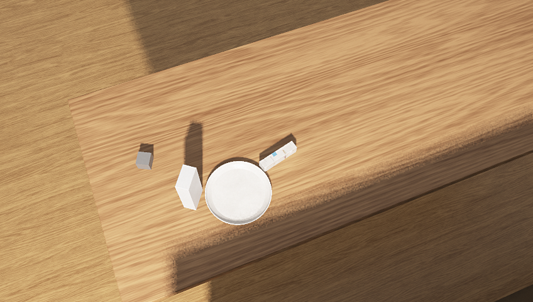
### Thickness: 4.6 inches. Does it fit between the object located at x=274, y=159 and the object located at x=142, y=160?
yes

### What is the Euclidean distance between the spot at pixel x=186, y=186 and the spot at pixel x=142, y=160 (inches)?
7.1

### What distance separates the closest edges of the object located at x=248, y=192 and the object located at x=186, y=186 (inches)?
0.3

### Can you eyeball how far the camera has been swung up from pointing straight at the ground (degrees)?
23

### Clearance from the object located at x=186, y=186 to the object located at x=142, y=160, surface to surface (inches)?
3.8

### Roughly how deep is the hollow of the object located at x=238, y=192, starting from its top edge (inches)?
0.4

